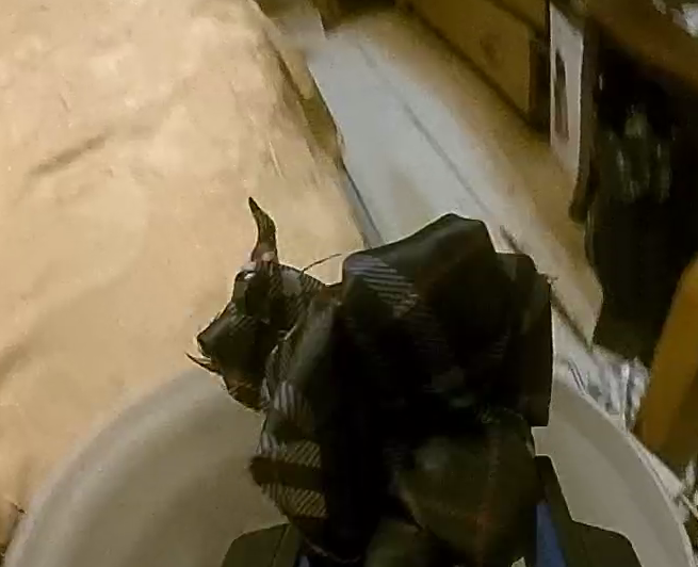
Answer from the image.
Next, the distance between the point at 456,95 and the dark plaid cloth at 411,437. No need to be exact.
around 146 cm
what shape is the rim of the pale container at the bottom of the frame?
Its rim is curved, like part of a circle.
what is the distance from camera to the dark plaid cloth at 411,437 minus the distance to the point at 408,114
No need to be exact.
around -134 cm
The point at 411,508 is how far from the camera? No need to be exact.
around 10 cm
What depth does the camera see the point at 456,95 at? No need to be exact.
around 147 cm
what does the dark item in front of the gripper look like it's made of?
It looks like thin, crumpled fabric.
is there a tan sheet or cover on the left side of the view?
Yes, there is.
